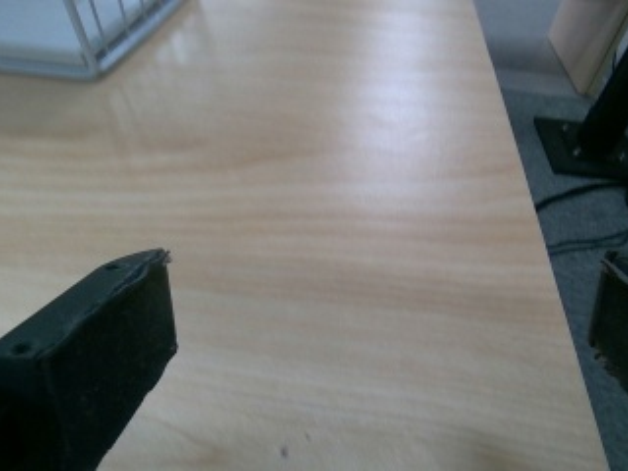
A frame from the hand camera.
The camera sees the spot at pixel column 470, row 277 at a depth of 0.153 m.
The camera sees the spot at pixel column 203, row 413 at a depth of 0.124 m.
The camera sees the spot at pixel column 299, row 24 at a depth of 0.303 m.
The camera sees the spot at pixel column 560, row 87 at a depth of 1.553 m.
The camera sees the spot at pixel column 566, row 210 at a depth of 1.123 m.
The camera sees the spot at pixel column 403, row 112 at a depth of 0.226 m.
